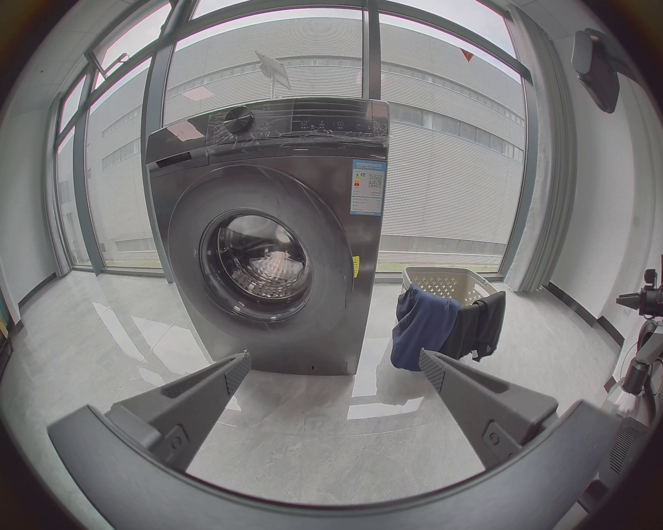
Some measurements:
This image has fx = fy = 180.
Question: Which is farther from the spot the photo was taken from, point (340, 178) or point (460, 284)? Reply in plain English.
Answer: In this photo, of point (340, 178) and point (460, 284), the more distant one is point (460, 284).

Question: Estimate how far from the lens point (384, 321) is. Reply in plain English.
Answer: The depth of point (384, 321) is 91.7 centimeters.

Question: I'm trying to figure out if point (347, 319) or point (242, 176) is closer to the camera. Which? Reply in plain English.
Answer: Of the two, point (347, 319) and point (242, 176), the one nearest the camera is point (242, 176).

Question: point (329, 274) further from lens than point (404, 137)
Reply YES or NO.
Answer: NO.

